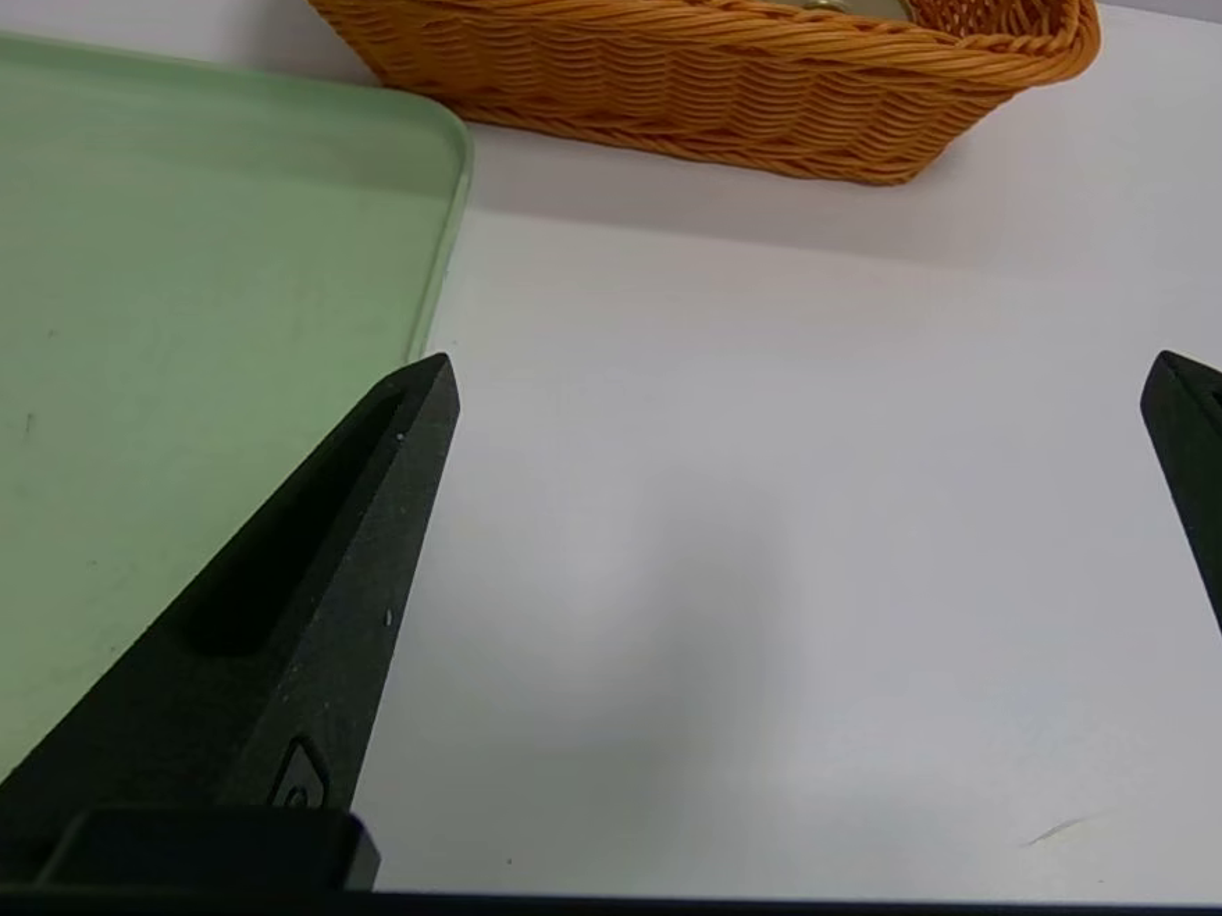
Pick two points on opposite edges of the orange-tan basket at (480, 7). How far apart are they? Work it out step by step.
True size ≈ 25.9 cm
Edges: (355, 49), (1097, 49)
Apparent size = 1097 - 355 = 742 px
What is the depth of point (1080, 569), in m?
0.291
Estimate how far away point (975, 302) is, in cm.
35.2
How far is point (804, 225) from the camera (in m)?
0.362
